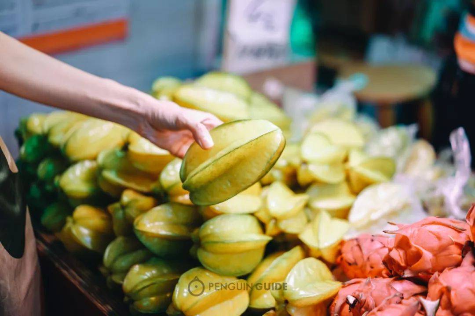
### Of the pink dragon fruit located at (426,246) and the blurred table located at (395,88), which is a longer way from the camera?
blurred table

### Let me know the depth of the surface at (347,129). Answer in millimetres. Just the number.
1160

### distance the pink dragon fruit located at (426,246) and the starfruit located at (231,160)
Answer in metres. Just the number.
0.245

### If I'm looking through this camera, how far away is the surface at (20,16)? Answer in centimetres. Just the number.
123.3

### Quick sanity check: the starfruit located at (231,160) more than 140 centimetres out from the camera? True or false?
false

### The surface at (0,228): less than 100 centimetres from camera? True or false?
true

